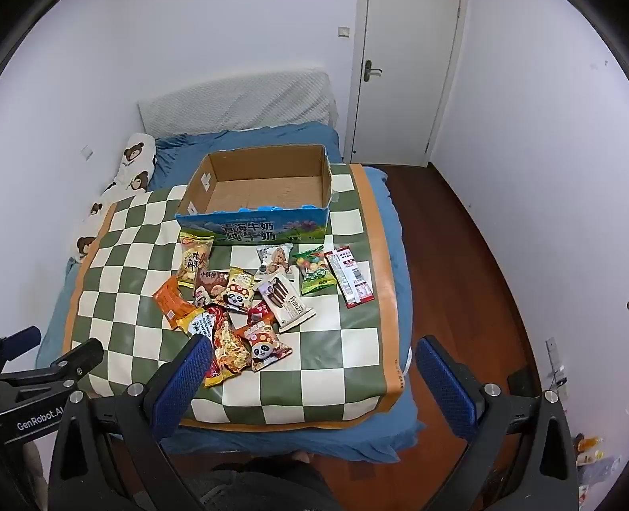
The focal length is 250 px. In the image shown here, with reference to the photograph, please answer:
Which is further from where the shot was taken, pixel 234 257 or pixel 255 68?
pixel 255 68

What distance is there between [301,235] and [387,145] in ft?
6.326

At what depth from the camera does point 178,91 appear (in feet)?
4.333

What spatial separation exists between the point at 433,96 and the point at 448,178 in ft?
2.557

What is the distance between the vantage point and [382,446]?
1.769 feet

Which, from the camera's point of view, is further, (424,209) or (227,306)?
(424,209)

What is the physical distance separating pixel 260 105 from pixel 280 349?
176.8 cm

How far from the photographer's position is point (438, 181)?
210.3 centimetres

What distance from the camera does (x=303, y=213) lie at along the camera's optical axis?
1.555 ft

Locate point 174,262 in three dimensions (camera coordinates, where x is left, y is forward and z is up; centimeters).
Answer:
(33.8, 52.5, -1.3)

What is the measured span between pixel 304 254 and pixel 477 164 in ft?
5.835

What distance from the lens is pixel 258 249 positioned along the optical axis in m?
0.552

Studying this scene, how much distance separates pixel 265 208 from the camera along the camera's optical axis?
18.24 inches

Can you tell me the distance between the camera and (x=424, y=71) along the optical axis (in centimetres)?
142.7

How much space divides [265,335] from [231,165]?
1.581 ft

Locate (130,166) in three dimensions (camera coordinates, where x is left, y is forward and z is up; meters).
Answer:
(1.193, 1.193, 0.601)

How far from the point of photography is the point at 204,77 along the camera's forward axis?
51.82 inches

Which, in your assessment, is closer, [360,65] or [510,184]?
[510,184]

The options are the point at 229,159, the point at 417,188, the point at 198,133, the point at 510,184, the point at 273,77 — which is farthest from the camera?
the point at 417,188

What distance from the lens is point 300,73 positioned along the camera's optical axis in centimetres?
141.6

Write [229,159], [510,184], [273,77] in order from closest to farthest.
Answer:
[229,159]
[510,184]
[273,77]

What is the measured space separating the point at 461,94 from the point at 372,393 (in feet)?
7.223

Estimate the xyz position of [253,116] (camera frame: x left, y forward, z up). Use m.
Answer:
(0.459, 1.623, 1.064)
